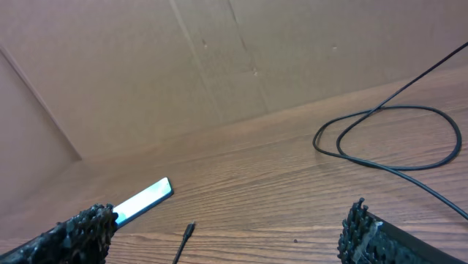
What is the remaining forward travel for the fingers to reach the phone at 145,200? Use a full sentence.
The phone at 145,200 lies ahead of the gripper tips, along the gripper axis, by 31.0 centimetres.
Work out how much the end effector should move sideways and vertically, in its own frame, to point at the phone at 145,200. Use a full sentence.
Aligning the claw with the phone at 145,200 in the gripper's frame takes 18.1 centimetres left and 26.1 centimetres down.
